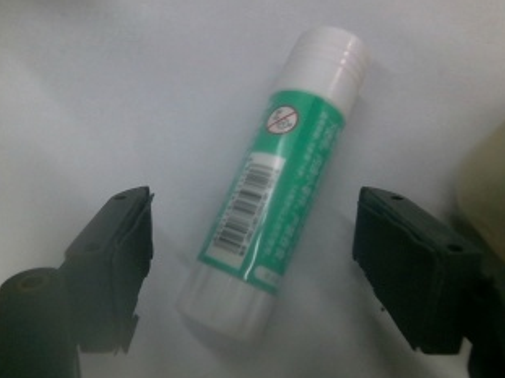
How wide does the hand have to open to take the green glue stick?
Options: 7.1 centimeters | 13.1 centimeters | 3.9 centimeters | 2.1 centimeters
2.1 centimeters
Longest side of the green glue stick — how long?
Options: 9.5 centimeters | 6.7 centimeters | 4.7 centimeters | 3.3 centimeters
9.5 centimeters
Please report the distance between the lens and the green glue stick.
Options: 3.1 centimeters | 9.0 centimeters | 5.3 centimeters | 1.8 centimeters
9.0 centimeters
